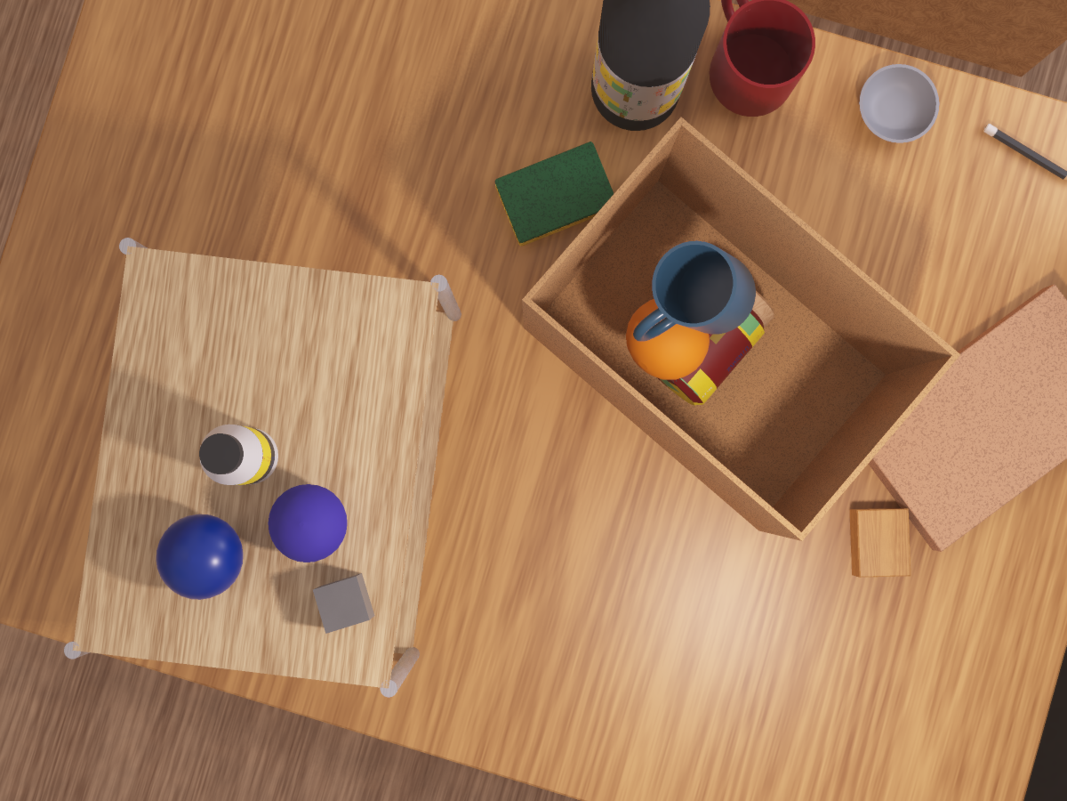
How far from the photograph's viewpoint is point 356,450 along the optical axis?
3.738ft

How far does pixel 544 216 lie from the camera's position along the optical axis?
134.7 centimetres

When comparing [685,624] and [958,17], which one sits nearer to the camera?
[685,624]

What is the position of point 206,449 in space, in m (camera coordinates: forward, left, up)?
(1.029, 0.240, -0.036)

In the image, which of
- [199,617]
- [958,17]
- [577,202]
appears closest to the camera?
[199,617]

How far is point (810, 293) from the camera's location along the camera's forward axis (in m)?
1.308

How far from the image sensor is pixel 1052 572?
1.353 metres

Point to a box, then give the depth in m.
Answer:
(984,424), 1.328 m

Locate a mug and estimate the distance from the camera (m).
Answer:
[698,291], 1.216 m

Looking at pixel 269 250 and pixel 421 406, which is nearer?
pixel 421 406

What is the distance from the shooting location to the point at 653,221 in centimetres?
136.9

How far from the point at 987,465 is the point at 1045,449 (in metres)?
0.057

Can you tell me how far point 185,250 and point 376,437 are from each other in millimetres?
360

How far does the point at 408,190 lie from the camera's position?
137.4cm

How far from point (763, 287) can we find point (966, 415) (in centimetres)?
22.7

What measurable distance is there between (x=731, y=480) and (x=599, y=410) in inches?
9.81

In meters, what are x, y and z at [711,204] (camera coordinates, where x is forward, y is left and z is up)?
(1.298, -0.165, 0.181)

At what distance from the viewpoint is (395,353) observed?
3.752 ft

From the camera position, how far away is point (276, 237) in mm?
1371
